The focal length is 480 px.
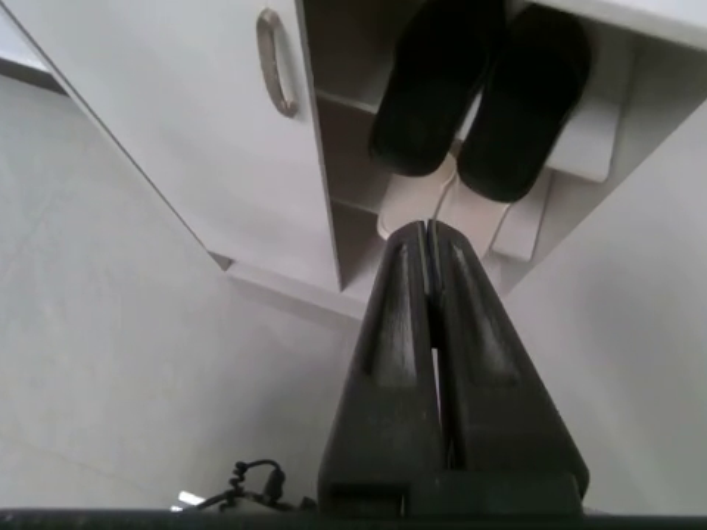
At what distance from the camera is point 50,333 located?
104.0 cm

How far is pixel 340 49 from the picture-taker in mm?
532

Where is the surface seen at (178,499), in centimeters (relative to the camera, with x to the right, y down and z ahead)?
(-33.3, 45.0, 94.0)

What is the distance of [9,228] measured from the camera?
1.12 m

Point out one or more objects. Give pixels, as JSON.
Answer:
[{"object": "black slippers", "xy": [432, 92]}]

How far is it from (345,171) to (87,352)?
0.70 meters

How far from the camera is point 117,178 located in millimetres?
1137

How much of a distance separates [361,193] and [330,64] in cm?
19.7

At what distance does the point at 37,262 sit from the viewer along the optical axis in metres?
1.09

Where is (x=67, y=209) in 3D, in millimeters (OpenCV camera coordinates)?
(-644, -125, 1125)

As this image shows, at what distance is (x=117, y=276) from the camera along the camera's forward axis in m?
1.06

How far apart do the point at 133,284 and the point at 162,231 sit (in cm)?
13.0

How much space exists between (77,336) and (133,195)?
0.33 metres

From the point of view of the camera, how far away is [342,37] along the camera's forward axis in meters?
0.54

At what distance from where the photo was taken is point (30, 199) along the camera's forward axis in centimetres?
114.2
